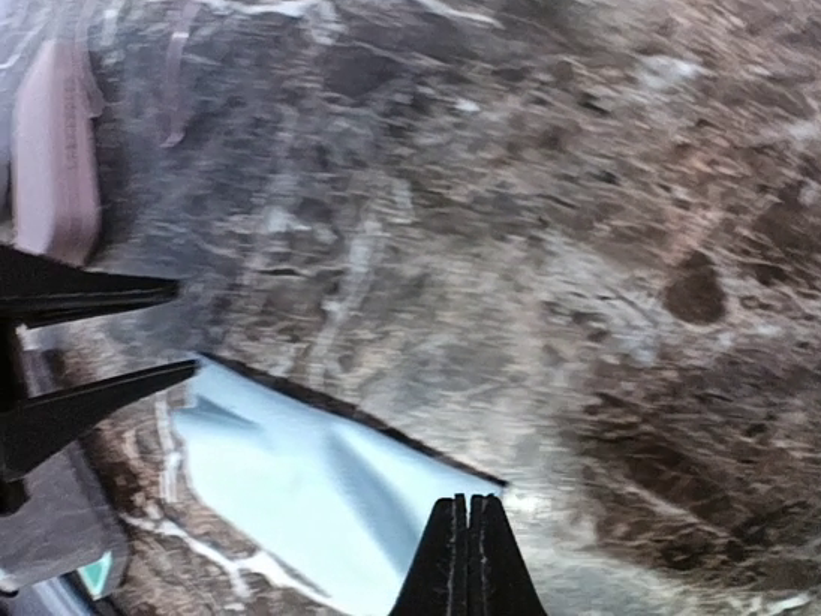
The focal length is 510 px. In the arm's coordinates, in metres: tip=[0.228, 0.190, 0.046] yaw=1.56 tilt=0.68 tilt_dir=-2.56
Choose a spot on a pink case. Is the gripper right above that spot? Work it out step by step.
Pink case: pixel (54, 189)
Where the gripper would land: (526, 468)
Gap right in the image ≈ -0.239 m
Gap up in the image ≈ 0.099 m
Image right, in the arm's axes = (cos(yaw), sin(yaw)) = (cos(1.56), sin(1.56)) = (0.011, 1.000)
Image up, in the arm's axes = (-sin(yaw), cos(yaw)) = (-1.000, 0.011)
Move = gap right · image right + gap up · image up = -0.239 · (0.011, 1.000) + 0.099 · (-1.000, 0.011) = (-0.102, -0.238) m
Goal = tip + move = (0.228, 0.190) + (-0.102, -0.238) = (0.126, -0.048) m
Distance to move = √((-0.102)² + (-0.238)²) = 0.259 m
Lined up (within 0.02 m)? 0.259 ≥ 0.02, so no
